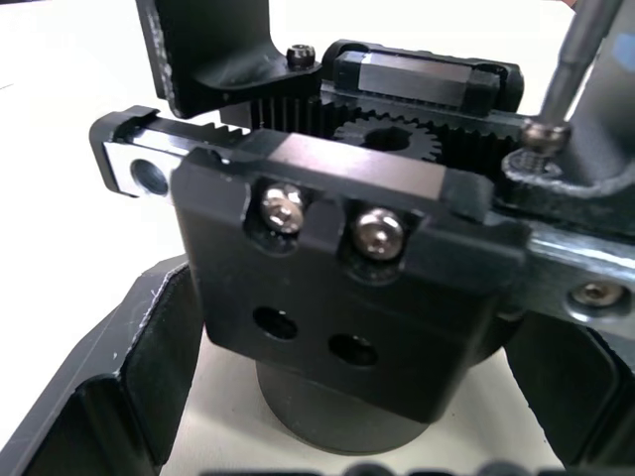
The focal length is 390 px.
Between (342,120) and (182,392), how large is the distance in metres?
0.06

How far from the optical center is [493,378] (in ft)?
0.30

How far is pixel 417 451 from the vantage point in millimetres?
84

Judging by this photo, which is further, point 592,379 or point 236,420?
point 236,420

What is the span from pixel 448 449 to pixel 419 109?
70mm

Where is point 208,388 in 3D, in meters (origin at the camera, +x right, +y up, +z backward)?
(-0.026, -0.036, -0.093)

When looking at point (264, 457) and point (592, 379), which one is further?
point (264, 457)

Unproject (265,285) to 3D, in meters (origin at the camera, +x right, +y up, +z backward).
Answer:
(-0.006, -0.006, -0.047)

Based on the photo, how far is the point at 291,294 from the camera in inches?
1.82

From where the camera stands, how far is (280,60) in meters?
0.07

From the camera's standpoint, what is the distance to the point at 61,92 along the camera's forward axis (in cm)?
22.0

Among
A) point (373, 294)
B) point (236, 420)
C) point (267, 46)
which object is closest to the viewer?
point (373, 294)

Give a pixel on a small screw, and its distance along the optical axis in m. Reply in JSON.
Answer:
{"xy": [547, 134], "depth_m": 0.042}

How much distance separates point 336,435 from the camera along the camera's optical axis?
3.05 inches

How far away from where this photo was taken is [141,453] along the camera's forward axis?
0.202 feet

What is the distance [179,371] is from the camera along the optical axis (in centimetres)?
7.5

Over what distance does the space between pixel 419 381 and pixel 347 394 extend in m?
0.01

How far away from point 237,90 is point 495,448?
0.09m
